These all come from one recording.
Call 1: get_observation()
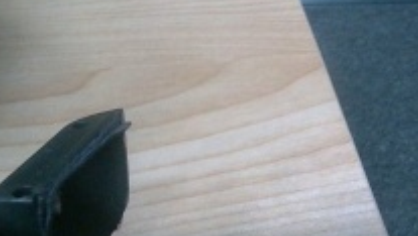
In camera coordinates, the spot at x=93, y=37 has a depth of 8 inches.
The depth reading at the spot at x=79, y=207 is 3 inches.
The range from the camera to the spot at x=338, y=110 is 6 inches.
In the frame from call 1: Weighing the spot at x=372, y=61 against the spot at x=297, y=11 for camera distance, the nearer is the spot at x=297, y=11.
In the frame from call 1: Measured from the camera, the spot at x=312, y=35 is 8 inches away.
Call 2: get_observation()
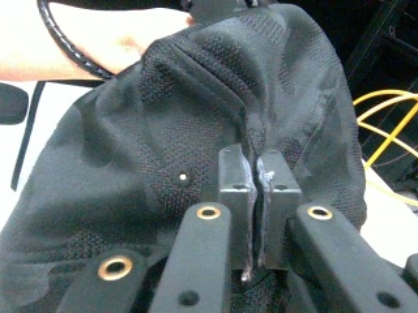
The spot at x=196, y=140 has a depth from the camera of 5 inches.
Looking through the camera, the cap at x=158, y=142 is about 5 inches away.
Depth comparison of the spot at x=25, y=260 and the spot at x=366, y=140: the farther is the spot at x=366, y=140.
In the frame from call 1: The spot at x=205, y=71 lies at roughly 7 inches from the camera.
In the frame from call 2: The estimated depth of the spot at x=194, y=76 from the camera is 5 inches.
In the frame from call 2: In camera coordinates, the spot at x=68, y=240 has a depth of 5 inches.
